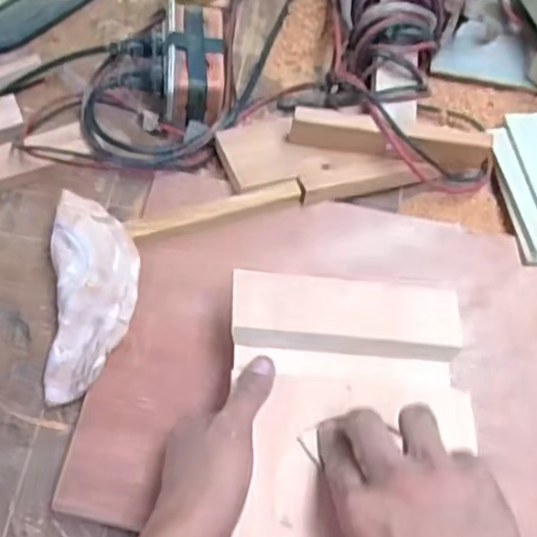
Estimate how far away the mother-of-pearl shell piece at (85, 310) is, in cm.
54.2
